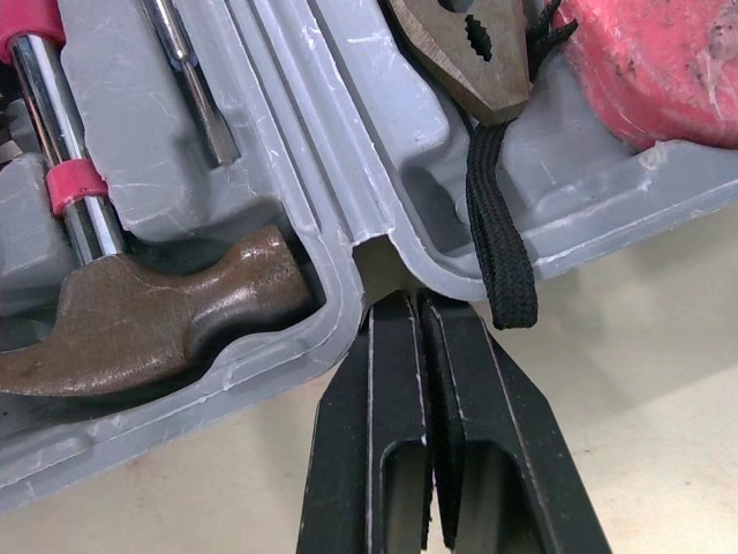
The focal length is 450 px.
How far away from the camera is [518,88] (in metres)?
0.086

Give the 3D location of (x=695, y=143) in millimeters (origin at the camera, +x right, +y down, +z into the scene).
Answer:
(58, -24, 80)

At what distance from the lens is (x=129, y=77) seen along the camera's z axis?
0.307 feet

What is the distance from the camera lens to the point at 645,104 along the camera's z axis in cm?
8.2

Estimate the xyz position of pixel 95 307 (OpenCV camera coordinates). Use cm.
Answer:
(-5.2, 0.6, 8.6)

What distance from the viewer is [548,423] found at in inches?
2.42

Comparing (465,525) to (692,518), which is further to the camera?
(692,518)

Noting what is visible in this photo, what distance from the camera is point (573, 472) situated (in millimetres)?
56

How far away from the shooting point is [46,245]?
93mm

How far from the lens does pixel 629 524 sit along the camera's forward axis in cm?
9.4

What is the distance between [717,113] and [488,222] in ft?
0.139

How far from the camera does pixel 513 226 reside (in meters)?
0.080

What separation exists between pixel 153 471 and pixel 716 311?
12.6 centimetres

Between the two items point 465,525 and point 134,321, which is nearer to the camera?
point 465,525

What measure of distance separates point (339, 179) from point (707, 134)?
6.5 cm

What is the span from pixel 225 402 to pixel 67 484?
1.34 inches

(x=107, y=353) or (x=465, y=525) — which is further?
(x=107, y=353)

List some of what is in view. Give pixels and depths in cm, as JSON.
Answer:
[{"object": "woven black strap", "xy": [497, 231], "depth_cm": 7.9}, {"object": "hammer", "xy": [150, 313], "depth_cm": 8.5}, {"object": "scuffed pink tape measure", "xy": [657, 59], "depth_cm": 8.0}]
